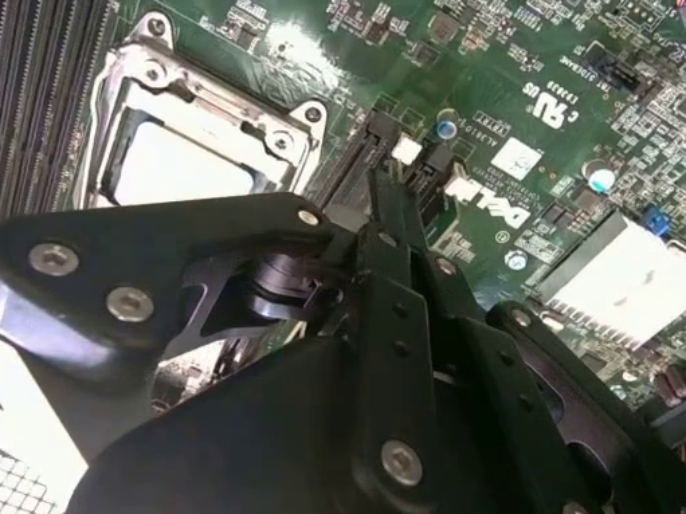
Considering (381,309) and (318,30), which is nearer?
(381,309)

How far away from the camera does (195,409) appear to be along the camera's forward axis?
2.74 inches

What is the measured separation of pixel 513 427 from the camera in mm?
80

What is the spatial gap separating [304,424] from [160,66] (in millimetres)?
134

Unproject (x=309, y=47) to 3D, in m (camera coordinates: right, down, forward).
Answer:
(-0.010, -0.065, 0.163)

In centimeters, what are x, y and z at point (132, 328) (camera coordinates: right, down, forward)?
(-2.8, 0.9, 7.2)

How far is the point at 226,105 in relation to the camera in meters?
0.172

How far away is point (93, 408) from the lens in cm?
7.1

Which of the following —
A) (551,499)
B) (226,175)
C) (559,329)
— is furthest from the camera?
(559,329)

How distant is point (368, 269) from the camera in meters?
0.109

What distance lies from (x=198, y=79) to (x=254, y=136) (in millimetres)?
25

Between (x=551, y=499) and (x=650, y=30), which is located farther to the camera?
(x=650, y=30)

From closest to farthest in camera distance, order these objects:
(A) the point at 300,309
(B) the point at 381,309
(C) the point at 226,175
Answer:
(B) the point at 381,309, (A) the point at 300,309, (C) the point at 226,175

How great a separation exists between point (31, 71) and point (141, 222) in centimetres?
12.2

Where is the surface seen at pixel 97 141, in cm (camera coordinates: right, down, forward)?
(-8.7, -4.1, 18.6)

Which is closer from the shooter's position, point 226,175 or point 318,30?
point 318,30

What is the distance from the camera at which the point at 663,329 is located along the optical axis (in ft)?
0.701

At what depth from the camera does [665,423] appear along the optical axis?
225 mm

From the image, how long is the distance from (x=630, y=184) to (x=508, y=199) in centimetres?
4.1

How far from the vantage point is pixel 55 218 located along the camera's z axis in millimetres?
82

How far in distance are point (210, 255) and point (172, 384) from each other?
0.194m

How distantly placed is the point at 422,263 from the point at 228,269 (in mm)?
49

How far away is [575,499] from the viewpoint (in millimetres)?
72
